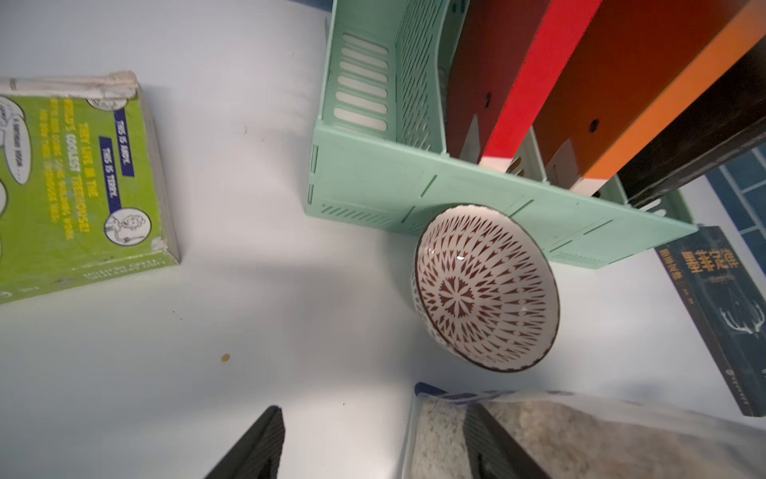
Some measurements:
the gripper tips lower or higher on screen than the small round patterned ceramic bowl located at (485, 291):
lower
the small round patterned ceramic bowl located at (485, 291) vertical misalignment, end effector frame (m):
0.04 down
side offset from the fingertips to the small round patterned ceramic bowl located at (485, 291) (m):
0.09 right
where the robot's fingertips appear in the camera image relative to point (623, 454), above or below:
above
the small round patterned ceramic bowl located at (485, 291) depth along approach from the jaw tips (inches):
5
